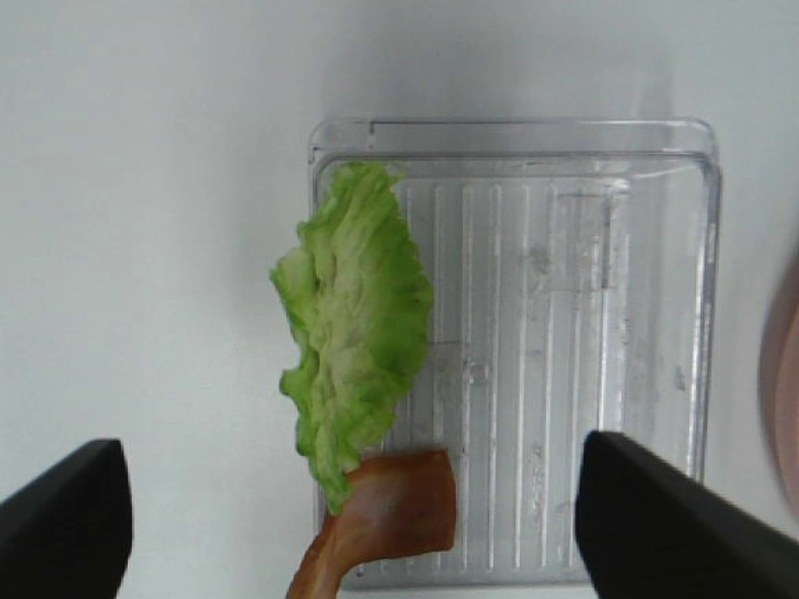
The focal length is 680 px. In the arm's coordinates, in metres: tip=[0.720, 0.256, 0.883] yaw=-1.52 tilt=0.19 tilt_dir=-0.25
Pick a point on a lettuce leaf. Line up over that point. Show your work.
Lettuce leaf: at (352, 285)
Spot straight below the gripper: (330, 354)
Gap right in the image ≈ 0.009 m
Gap up in the image ≈ 0.015 m
Image right, in the arm's axes = (cos(yaw), sin(yaw)) = (cos(-1.52), sin(-1.52)) = (0.051, -0.999)
Image up, in the arm's axes = (-sin(yaw), cos(yaw)) = (0.999, 0.051)
Move = gap right · image right + gap up · image up = 0.009 · (0.051, -0.999) + 0.015 · (0.999, 0.051) = (0.015, -0.008) m
Target = tip + move = (0.720, 0.256) + (0.015, -0.008) = (0.735, 0.248) m
Length of the move = √(0.015² + (-0.008)²) = 0.017 m
Already lined up (within 0.02 m)? 0.017 < 0.02, so yes
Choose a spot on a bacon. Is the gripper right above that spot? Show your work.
Bacon: at (399, 513)
Spot straight below the gripper: (330, 354)
Gap right in the image ≈ 0.032 m
Gap up in the image ≈ -0.082 m
Image right, in the arm's axes = (cos(yaw), sin(yaw)) = (cos(-1.52), sin(-1.52)) = (0.051, -0.999)
Image up, in the arm's axes = (-sin(yaw), cos(yaw)) = (0.999, 0.051)
Move = gap right · image right + gap up · image up = 0.032 · (0.051, -0.999) + (-0.082) · (0.999, 0.051) = (-0.080, -0.036) m
Target = tip + move = (0.720, 0.256) + (-0.080, -0.036) = (0.640, 0.220) m
Length of the move = √((-0.080)² + (-0.036)²) = 0.088 m
Lined up (within 0.02 m)? 0.088 ≥ 0.02, so no
